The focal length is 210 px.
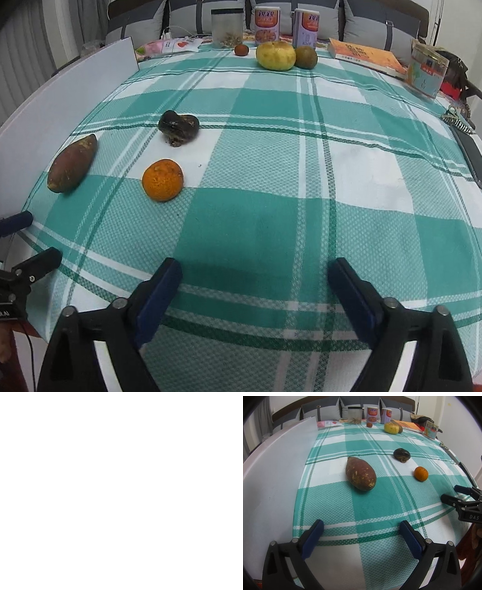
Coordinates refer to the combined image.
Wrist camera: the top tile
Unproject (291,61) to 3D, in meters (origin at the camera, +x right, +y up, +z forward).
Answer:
(0.080, 0.227, 0.283)

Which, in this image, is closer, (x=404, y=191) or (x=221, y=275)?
(x=221, y=275)

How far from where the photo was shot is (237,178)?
0.511 feet

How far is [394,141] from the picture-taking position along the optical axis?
0.180m

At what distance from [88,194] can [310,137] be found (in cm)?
22.1

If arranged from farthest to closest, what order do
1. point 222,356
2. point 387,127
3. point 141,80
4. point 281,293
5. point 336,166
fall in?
point 141,80 > point 387,127 > point 336,166 > point 281,293 > point 222,356

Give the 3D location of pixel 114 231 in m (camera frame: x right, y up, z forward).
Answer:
(-0.097, -0.025, 0.134)

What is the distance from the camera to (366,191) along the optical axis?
0.141 meters

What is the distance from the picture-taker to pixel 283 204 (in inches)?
5.47

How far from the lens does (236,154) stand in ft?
0.567

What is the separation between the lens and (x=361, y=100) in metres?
0.235

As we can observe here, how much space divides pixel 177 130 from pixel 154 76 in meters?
0.270

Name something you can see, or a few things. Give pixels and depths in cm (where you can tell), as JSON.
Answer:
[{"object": "checked cloth", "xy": [250, 228], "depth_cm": 13.0}, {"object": "sweet potato", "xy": [72, 162]}]

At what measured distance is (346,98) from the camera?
0.237 metres

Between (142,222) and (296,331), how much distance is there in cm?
12.3

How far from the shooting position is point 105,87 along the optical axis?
0.303m

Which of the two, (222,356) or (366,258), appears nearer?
(222,356)

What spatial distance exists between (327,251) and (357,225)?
3.2cm
